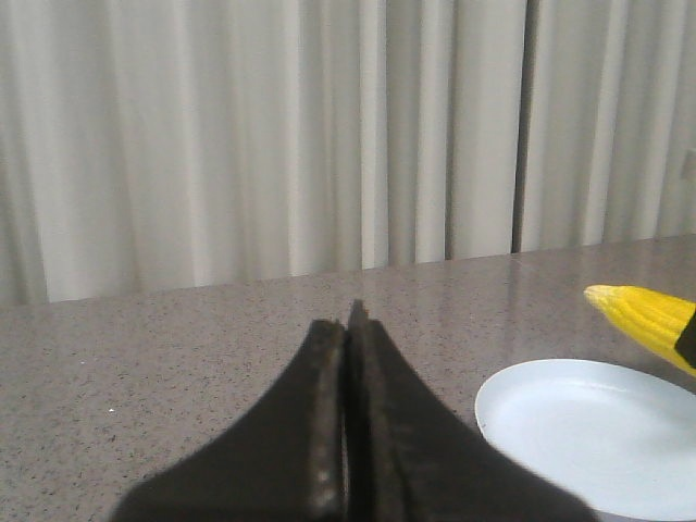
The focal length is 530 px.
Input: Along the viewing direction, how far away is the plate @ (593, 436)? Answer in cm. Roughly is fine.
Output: 40 cm.
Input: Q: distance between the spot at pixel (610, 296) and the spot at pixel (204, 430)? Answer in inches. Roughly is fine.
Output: 14 in.
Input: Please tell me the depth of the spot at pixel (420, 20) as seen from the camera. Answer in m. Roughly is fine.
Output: 0.74 m.
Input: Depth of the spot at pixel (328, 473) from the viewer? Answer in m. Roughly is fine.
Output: 0.06 m.
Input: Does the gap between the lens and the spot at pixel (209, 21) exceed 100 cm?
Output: No.
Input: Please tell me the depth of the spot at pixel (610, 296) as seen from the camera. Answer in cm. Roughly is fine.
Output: 44 cm.
